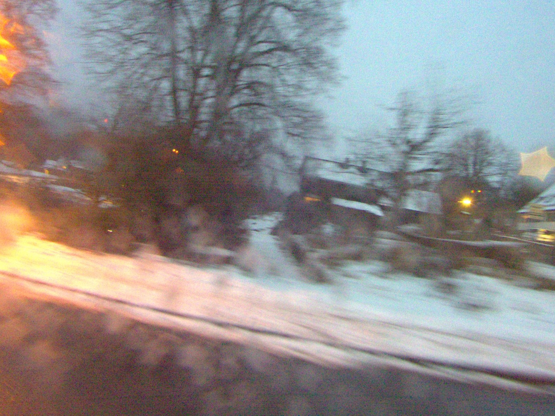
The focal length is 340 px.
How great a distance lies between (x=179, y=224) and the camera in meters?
8.24

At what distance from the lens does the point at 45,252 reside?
7.03 m

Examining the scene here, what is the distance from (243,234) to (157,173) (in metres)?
2.49

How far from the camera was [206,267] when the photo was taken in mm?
7075

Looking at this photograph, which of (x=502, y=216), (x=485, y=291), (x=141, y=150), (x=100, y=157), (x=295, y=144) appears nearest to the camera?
(x=485, y=291)

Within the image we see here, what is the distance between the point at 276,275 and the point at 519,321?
15.7ft

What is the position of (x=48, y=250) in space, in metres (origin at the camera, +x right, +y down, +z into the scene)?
(-4.87, 0.86, 7.19)

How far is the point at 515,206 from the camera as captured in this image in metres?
62.5

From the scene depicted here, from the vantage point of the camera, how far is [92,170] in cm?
803

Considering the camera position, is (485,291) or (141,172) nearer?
(485,291)

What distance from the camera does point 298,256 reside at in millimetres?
15486

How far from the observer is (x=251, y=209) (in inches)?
353

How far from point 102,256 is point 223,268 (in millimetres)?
2681

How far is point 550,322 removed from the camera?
18.8 ft

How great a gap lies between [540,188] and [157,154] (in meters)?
75.5

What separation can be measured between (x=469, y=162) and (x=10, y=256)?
10296 mm

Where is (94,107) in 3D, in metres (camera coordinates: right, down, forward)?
(-7.39, -3.88, 13.82)

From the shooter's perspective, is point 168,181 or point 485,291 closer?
point 485,291

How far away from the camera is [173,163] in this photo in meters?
7.83

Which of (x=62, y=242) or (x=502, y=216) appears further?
(x=502, y=216)

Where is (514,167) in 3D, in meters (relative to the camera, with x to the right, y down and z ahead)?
(53.89, -8.90, 79.00)

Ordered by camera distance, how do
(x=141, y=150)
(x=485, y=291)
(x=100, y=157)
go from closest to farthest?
(x=485, y=291) → (x=141, y=150) → (x=100, y=157)

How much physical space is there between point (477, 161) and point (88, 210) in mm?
9524
